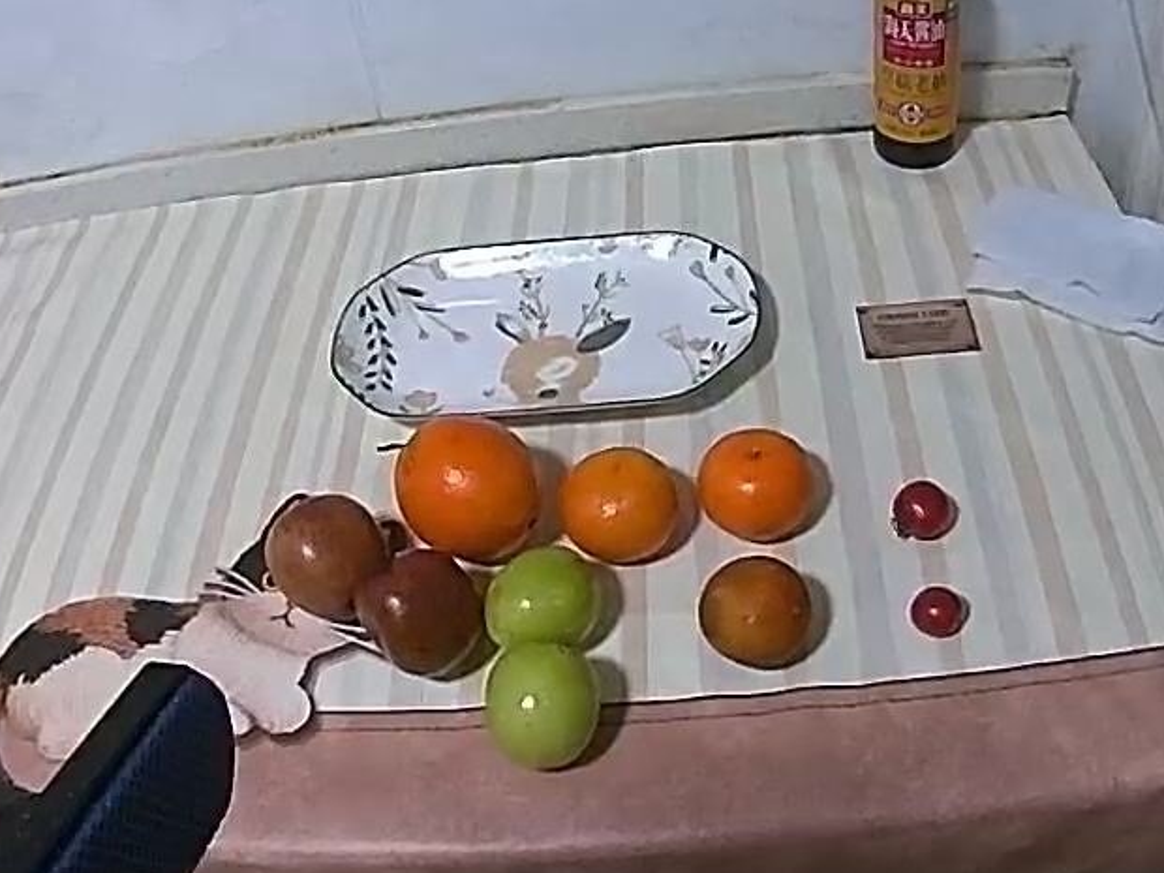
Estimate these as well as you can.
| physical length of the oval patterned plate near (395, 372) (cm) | 28.5 |
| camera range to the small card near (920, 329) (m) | 0.743 |
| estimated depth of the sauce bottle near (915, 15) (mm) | 775 |
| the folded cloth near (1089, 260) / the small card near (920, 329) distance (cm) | 12.6 |
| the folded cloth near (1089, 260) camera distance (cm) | 74.8 |
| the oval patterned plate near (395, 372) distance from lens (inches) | 28.9 |
